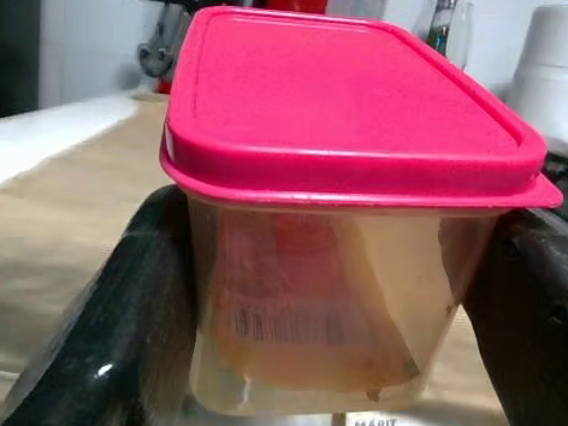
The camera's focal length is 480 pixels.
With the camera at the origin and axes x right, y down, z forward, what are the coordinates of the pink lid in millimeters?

(1, -11, 81)

